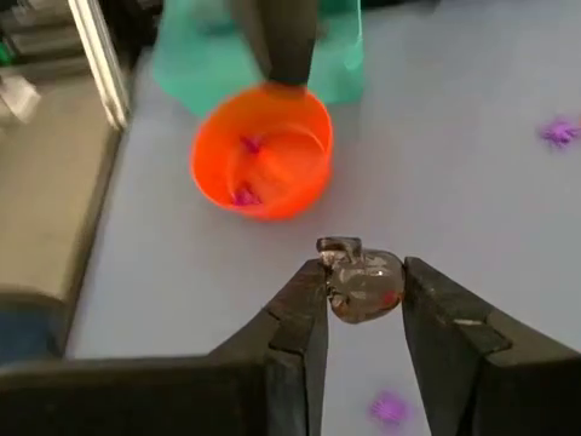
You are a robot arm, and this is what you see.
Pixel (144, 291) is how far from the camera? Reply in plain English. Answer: Pixel (144, 291) appears at a camera distance of 34.8 cm.
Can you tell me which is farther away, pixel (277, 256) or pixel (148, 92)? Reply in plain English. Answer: As for pixel (277, 256) and pixel (148, 92), the farther away is pixel (148, 92).
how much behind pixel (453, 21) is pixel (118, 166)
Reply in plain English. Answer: The depth of pixel (118, 166) exceeds that of pixel (453, 21) by 5.5 cm.
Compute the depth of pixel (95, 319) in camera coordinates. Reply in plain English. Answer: Pixel (95, 319) lies at roughly 35.3 cm from the camera.
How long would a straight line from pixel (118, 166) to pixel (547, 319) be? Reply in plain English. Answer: The distance of pixel (118, 166) from pixel (547, 319) is about 40.4 cm.
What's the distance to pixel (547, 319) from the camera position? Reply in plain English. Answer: The distance from the camera to pixel (547, 319) is 24.5 cm.
